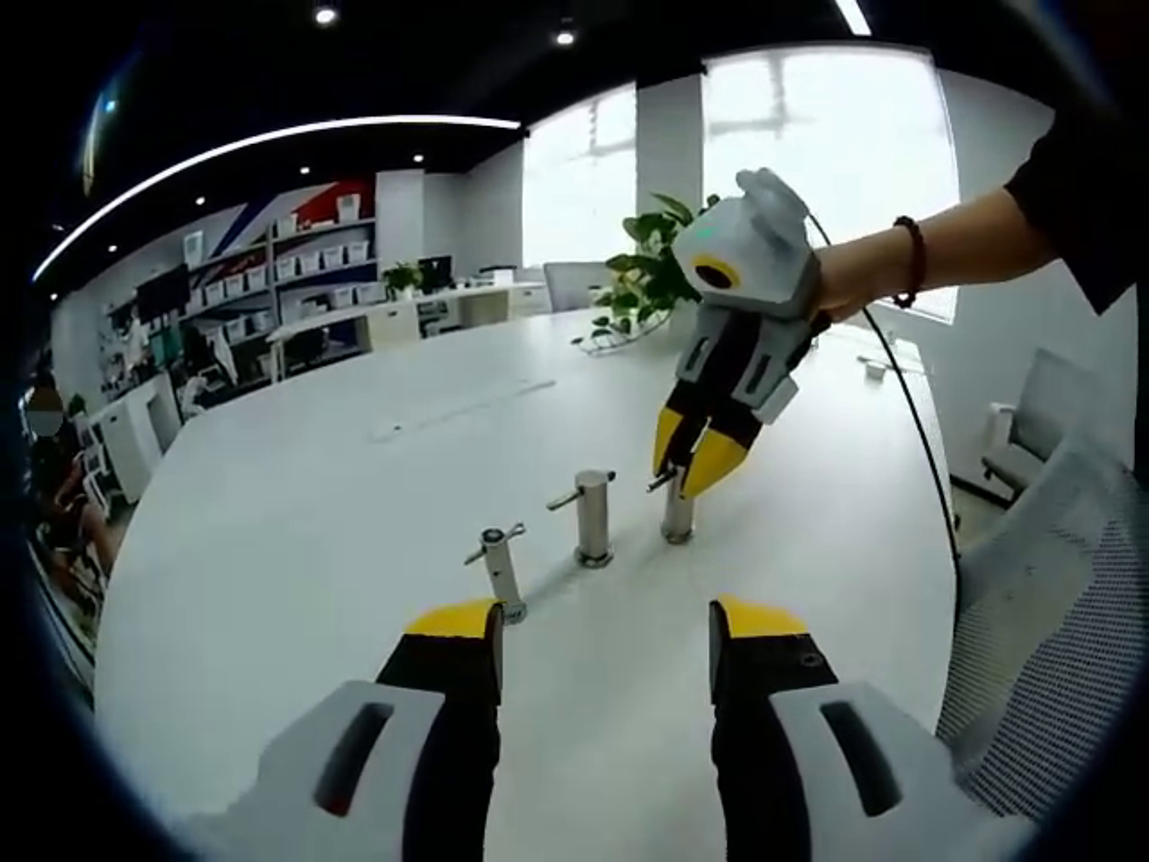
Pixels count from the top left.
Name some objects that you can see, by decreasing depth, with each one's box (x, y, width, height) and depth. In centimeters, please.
- white storage box: [355, 282, 27, 23]; 400.0 cm
- white storage box: [332, 286, 23, 23]; 378.4 cm
- white storage box: [321, 244, 22, 25]; 366.8 cm
- white storage box: [338, 194, 23, 29]; 357.0 cm
- white storage box: [298, 251, 22, 24]; 343.8 cm
- black computer monitor: [418, 255, 34, 38]; 334.7 cm
- green potted plant: [382, 262, 40, 38]; 289.1 cm
- green potted plant: [591, 194, 109, 145]; 78.5 cm
- silver metal cylinder: [661, 467, 34, 77]; 25.8 cm

